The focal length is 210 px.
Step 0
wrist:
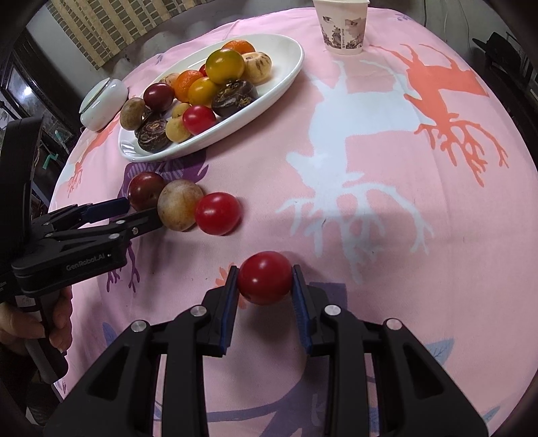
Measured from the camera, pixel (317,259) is five inches away.
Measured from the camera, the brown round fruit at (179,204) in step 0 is six inches away.
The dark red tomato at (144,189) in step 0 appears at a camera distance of six inches.
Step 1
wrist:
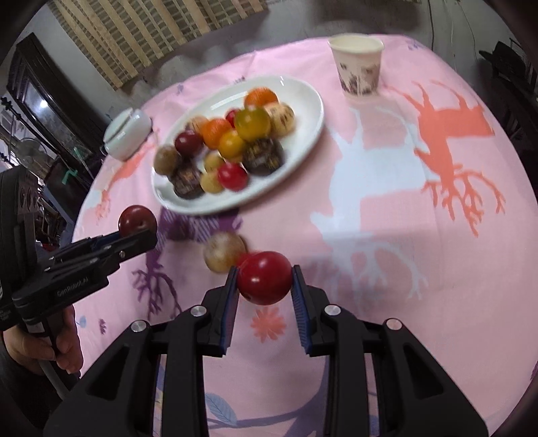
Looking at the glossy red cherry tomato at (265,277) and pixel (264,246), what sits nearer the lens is the glossy red cherry tomato at (265,277).
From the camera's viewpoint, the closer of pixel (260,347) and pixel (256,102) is pixel (260,347).
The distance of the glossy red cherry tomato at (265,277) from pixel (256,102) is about nine inches.
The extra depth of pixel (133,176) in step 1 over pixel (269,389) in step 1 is nine inches.
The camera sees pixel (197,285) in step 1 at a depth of eight inches.
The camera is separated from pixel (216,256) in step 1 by seven inches.
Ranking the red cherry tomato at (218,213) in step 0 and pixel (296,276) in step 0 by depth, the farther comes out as the red cherry tomato at (218,213) in step 0.
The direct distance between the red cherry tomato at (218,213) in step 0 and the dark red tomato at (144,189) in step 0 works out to three inches.
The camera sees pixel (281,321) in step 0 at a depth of five inches.
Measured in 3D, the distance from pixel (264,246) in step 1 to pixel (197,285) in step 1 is three inches.
